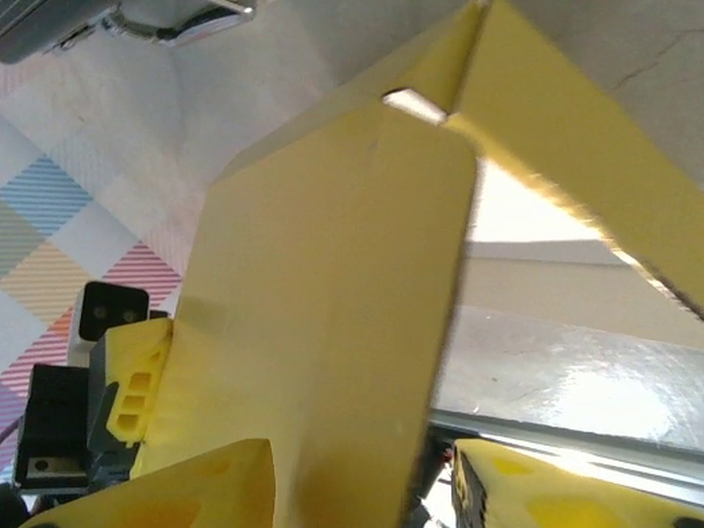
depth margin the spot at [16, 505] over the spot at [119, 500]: 23 cm
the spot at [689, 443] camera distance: 32 cm
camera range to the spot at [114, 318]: 34 cm
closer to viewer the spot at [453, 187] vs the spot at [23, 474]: the spot at [453, 187]
